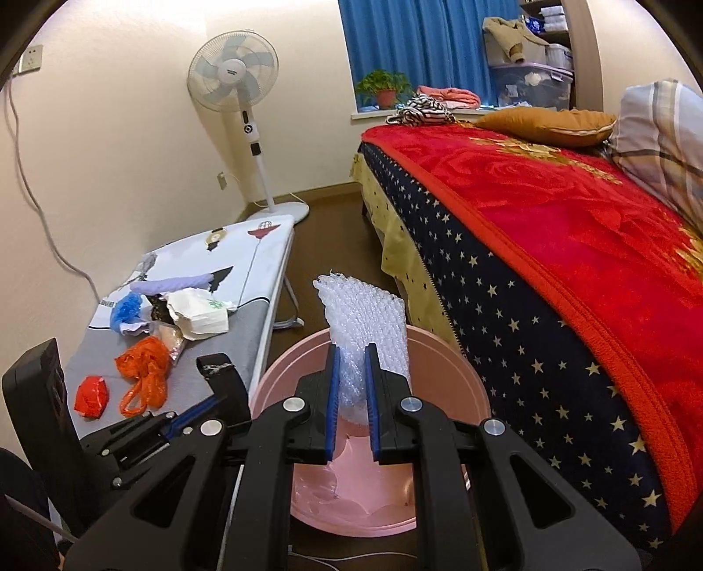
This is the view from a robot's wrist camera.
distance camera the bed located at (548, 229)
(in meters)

0.199

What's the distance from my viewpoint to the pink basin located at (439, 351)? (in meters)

0.301

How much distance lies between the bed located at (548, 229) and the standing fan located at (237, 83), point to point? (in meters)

1.341

